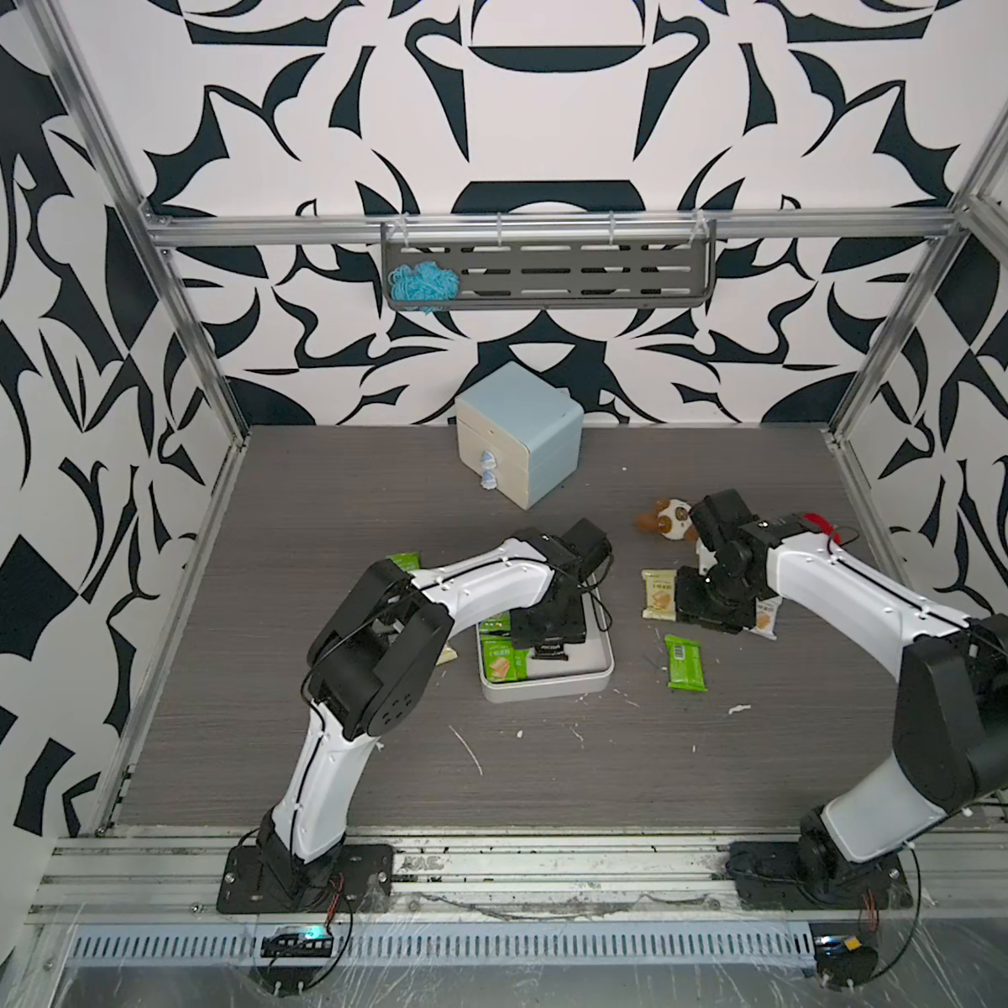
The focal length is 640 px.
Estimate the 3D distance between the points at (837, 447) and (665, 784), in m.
0.758
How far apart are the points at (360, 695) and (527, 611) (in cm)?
33.1
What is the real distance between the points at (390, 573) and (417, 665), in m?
0.088
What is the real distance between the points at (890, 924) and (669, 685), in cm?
34.8
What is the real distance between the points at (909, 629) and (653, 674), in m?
0.462
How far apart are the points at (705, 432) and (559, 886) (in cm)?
82.1
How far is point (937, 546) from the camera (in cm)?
100.5
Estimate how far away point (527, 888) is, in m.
0.748
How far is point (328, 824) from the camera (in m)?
0.631
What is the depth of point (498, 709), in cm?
88.6
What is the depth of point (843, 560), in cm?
58.8
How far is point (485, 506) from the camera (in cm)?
110.8
